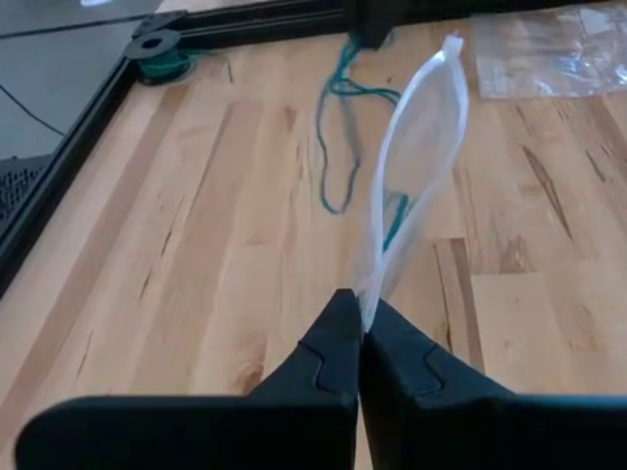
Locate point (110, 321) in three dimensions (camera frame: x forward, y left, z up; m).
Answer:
(0.307, 0.147, -0.063)

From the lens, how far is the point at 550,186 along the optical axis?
314 mm

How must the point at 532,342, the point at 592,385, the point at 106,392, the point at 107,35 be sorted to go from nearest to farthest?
the point at 592,385
the point at 532,342
the point at 106,392
the point at 107,35

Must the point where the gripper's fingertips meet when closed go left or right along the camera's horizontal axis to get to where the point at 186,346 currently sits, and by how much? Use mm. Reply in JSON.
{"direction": "left", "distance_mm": 97}

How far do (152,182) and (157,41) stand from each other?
0.750 feet

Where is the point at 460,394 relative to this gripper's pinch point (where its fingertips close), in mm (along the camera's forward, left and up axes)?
(-52, -8, -2)

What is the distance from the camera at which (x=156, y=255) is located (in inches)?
13.40

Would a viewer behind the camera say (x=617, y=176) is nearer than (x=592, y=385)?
No

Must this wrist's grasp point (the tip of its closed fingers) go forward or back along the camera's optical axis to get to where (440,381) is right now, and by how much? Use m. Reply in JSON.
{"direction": "back", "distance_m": 0.048}

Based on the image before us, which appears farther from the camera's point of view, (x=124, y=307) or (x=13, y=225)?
(x=13, y=225)

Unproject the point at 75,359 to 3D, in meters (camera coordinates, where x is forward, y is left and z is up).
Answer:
(0.292, 0.165, -0.086)

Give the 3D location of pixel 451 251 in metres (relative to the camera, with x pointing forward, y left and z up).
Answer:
(0.294, -0.096, -0.011)

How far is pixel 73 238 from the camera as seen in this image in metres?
0.370

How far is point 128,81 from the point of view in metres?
0.519

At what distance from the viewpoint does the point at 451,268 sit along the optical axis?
0.285 meters

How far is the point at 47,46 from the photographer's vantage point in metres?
2.655

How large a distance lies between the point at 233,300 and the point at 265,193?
0.343 feet

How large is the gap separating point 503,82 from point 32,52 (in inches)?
122.41

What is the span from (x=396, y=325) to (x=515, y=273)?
0.735 ft

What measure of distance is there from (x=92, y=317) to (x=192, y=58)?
0.361 meters

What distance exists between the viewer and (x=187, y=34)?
540 millimetres

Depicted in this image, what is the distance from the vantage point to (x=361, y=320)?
0.085m

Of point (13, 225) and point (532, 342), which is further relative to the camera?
point (13, 225)

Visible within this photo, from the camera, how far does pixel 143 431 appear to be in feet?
0.115

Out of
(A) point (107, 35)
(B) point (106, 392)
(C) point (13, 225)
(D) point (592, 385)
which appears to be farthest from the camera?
(A) point (107, 35)

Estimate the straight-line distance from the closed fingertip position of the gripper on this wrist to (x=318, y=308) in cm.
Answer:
17.7

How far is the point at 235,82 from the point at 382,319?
456 millimetres
